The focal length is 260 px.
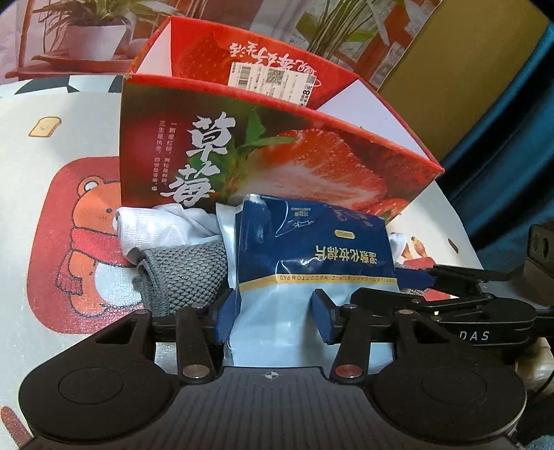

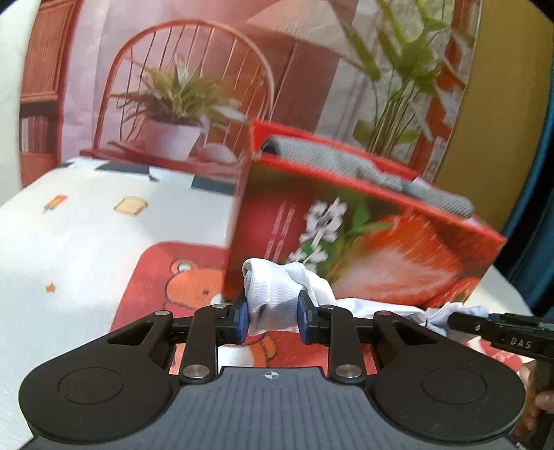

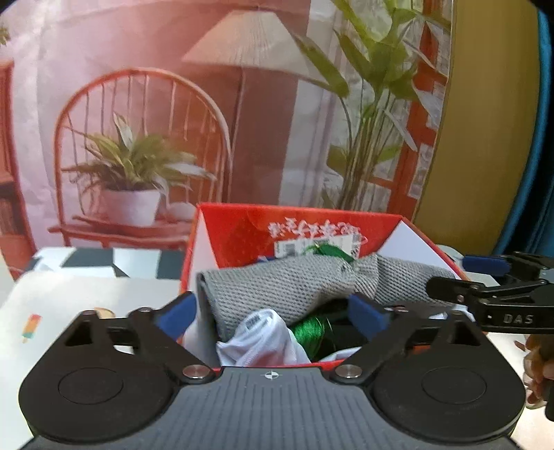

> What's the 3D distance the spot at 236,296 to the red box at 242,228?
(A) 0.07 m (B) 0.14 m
B
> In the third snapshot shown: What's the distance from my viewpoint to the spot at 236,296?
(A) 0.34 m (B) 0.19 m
B
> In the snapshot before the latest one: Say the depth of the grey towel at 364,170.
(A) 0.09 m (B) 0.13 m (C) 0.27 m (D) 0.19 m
C
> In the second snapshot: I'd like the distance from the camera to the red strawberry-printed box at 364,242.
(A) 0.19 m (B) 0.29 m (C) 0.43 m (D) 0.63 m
A
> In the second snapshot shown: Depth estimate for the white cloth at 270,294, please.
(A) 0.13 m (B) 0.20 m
A
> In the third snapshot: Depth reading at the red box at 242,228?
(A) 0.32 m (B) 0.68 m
A
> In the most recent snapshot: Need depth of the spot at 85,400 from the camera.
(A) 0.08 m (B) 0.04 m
B
